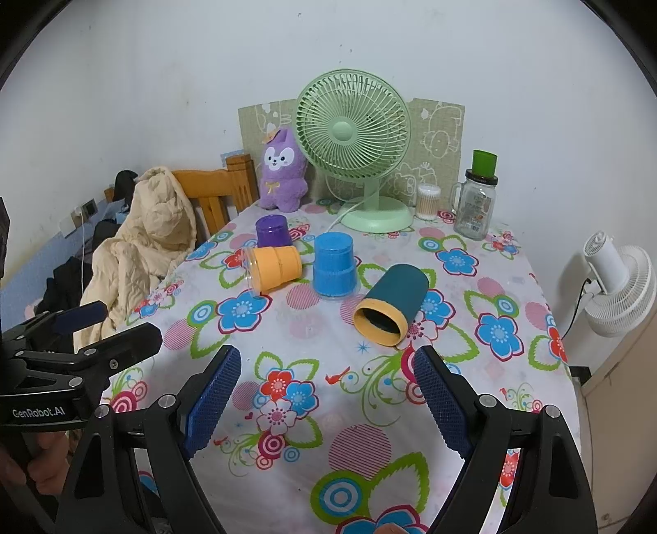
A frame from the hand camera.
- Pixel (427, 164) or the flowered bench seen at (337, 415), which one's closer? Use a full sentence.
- In the depth comparison of the flowered bench seen at (337, 415) and pixel (427, 164), the closer one is the flowered bench seen at (337, 415).
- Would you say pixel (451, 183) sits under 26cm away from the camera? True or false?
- false
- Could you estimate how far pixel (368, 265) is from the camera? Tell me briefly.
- The distance between the lens and pixel (368, 265) is 42.5cm.
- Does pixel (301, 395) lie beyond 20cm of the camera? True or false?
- true
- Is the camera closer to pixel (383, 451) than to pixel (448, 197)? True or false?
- true
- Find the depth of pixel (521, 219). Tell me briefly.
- The camera depth at pixel (521, 219) is 52.4cm.
